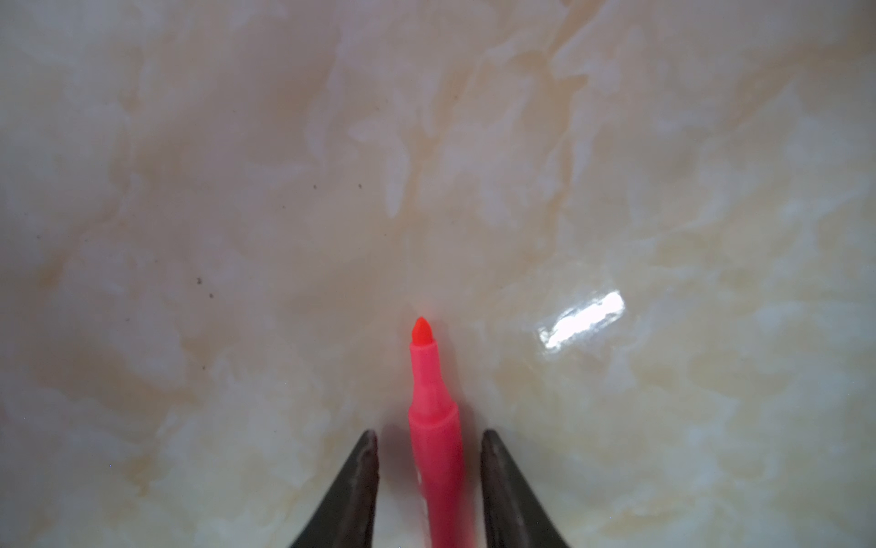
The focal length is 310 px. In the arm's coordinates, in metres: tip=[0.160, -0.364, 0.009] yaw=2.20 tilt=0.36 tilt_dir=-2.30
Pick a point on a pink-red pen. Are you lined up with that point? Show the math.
Pink-red pen: pixel (426, 380)
Spot straight below the gripper: (428, 446)
Error right in the image ≈ 0.000 m
Error up in the image ≈ 0.022 m
Image right, in the arm's axes = (cos(yaw), sin(yaw)) = (cos(2.20), sin(2.20)) = (-0.589, 0.808)
Image up, in the arm's axes = (-sin(yaw), cos(yaw)) = (-0.808, -0.589)
Move = error right · image right + error up · image up = 0.000 · (-0.589, 0.808) + 0.022 · (-0.808, -0.589) = (-0.018, -0.013) m
Goal = tip + move = (0.160, -0.364) + (-0.018, -0.013) = (0.142, -0.377) m
Distance to move = √((-0.018)² + (-0.013)²) = 0.022 m
Lined up (within 0.02 m)? 0.022 ≥ 0.02, so no
